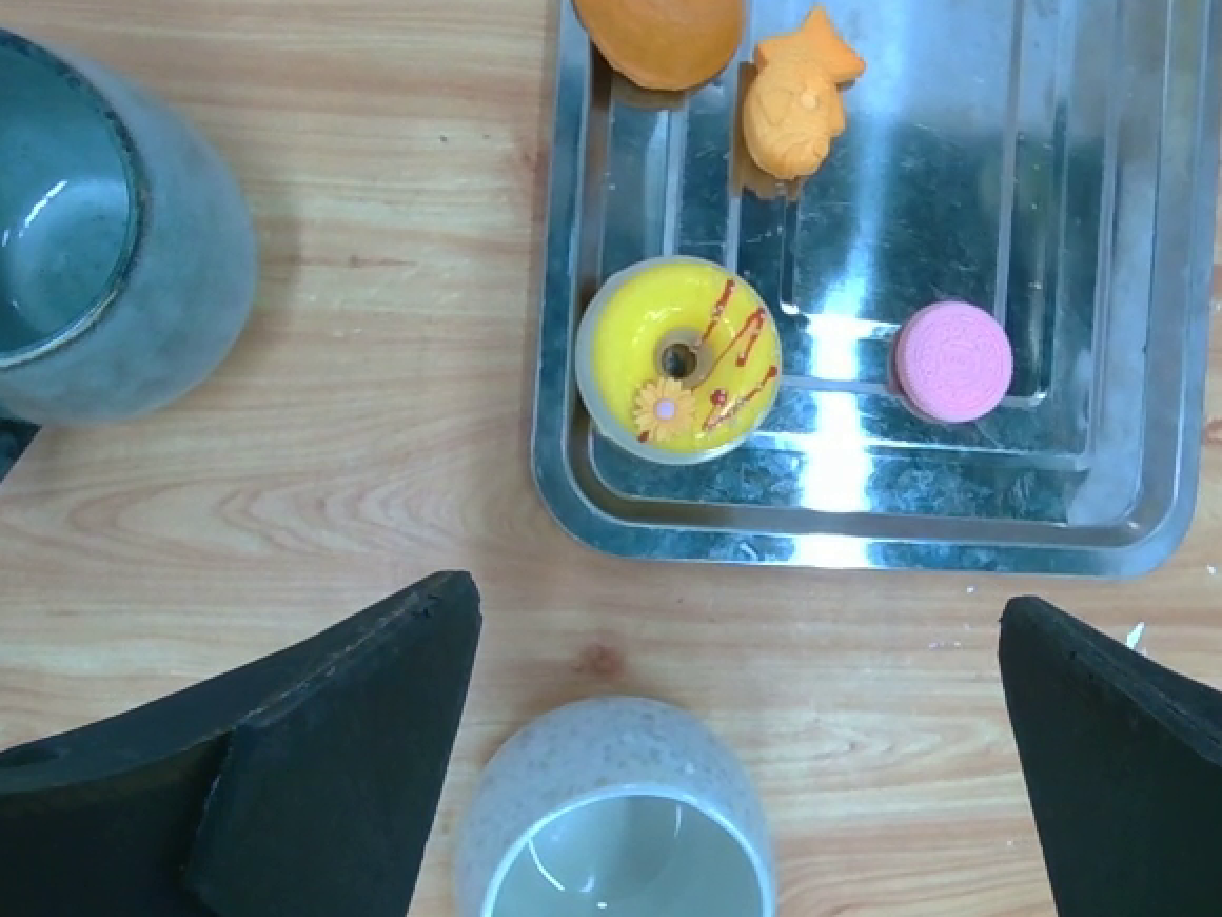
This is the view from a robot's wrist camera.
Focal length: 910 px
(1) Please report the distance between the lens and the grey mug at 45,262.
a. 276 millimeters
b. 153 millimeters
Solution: a
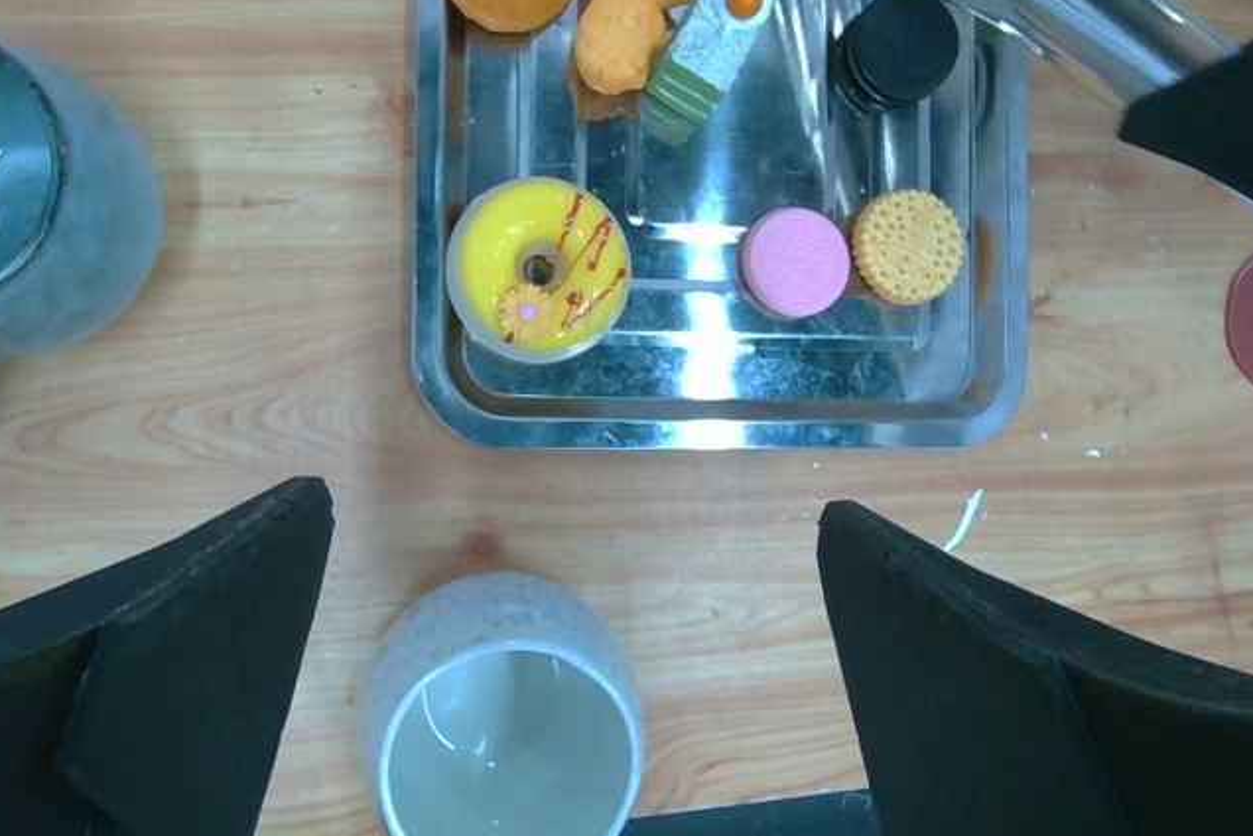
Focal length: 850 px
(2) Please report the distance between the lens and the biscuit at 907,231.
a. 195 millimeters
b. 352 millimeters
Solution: b
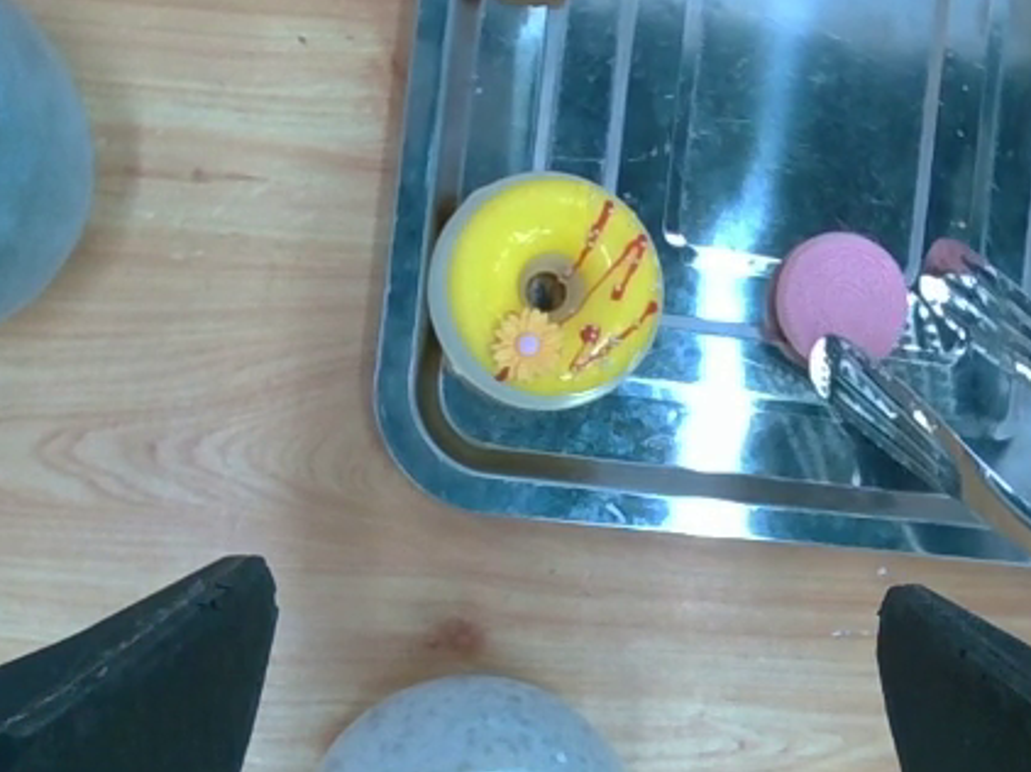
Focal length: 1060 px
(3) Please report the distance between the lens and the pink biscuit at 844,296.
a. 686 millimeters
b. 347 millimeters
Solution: b
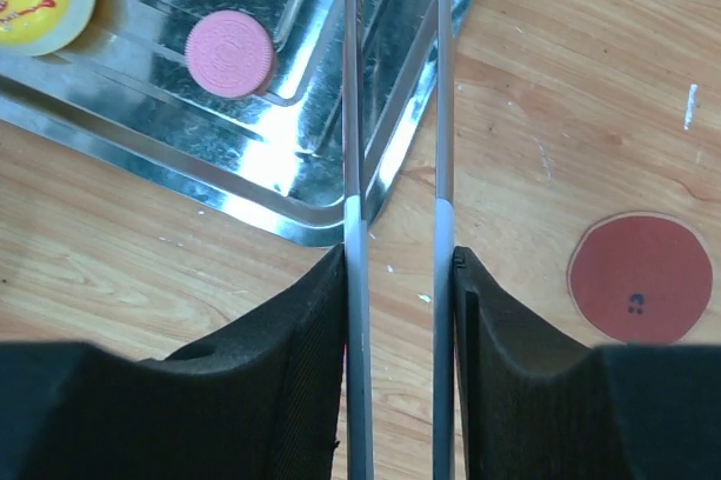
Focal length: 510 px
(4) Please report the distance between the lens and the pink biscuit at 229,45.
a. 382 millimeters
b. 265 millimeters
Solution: b
